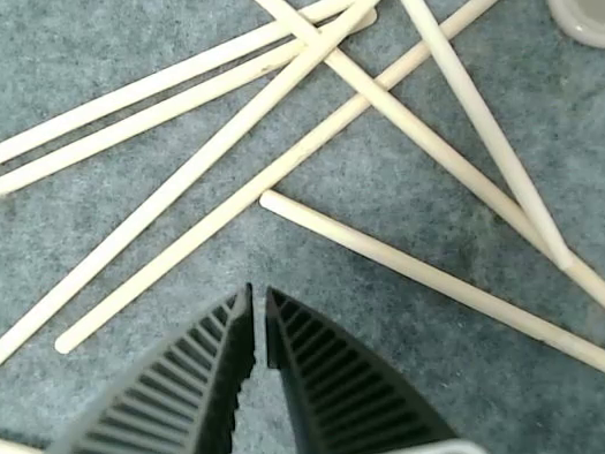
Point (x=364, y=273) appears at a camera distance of 16cm.
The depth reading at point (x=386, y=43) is 17cm.
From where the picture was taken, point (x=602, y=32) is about 16cm away.
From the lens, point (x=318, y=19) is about 17cm away.
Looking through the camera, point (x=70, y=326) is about 16cm away.
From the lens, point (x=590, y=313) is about 15cm away.
